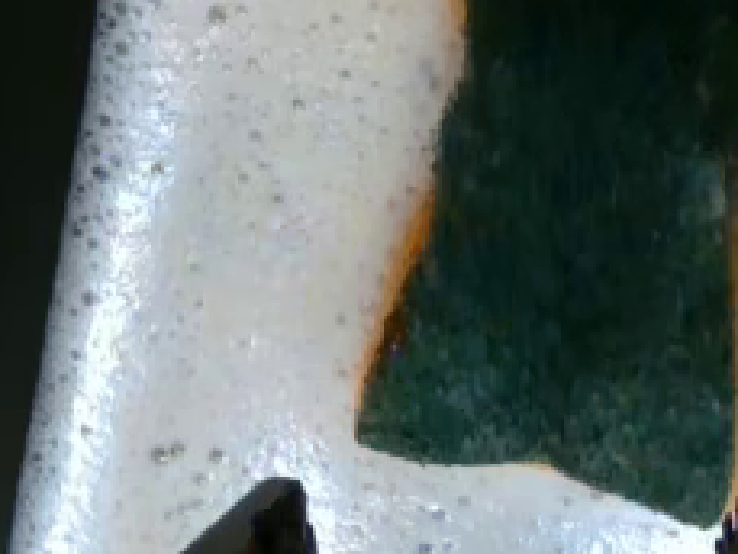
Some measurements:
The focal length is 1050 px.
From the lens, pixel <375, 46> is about 14.5 centimetres away.
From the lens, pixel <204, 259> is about 16.2 centimetres away.
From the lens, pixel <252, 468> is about 17.2 centimetres away.
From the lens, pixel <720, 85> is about 12.6 centimetres away.
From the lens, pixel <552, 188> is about 13.2 centimetres away.
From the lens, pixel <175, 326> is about 16.7 centimetres away.
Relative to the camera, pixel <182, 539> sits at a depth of 18.0 centimetres.
